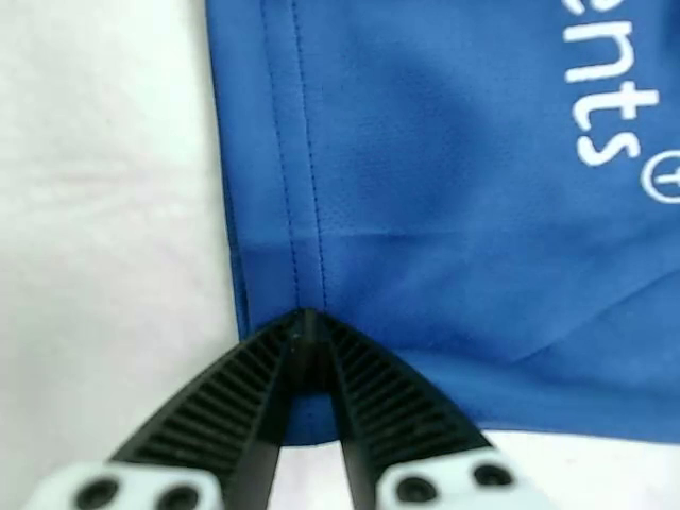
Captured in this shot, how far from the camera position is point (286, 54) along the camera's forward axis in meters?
0.115

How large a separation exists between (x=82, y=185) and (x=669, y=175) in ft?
0.481

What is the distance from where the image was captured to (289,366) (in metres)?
0.107

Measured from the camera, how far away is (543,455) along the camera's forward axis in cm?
12.7

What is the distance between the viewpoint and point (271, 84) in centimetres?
11.6

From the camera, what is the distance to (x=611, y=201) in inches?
4.61

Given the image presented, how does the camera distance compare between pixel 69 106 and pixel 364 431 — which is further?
pixel 69 106

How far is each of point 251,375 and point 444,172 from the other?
65 mm

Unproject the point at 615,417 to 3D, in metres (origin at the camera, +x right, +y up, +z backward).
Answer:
(0.069, -0.040, -0.120)

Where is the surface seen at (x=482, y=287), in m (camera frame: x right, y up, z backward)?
(0.036, -0.008, -0.120)

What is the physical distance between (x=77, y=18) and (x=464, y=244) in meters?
0.111

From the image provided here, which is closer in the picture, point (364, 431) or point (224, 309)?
point (364, 431)

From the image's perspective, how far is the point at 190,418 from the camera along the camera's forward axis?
89 millimetres

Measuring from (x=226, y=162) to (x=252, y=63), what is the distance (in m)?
0.024

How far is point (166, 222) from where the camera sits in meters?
0.126

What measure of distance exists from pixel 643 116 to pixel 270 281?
3.83 inches

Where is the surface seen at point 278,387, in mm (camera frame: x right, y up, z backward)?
(-13, -27, -100)

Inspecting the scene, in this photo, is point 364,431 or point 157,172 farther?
point 157,172

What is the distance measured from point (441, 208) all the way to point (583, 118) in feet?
0.128

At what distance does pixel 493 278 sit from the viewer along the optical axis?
0.120m

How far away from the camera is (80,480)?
2.84 inches
